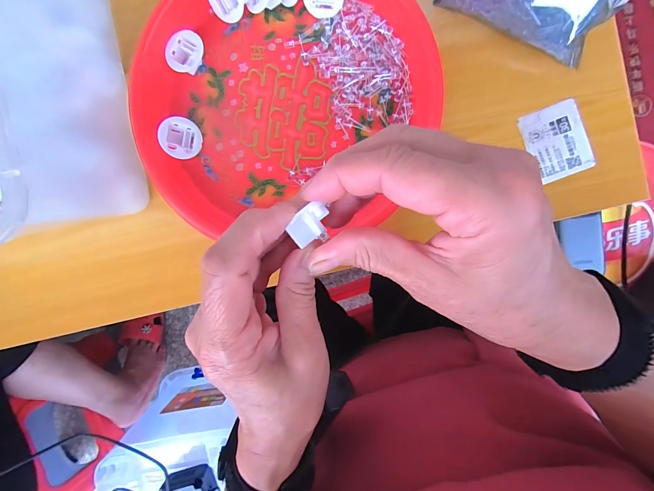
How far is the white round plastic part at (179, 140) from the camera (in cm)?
26.8
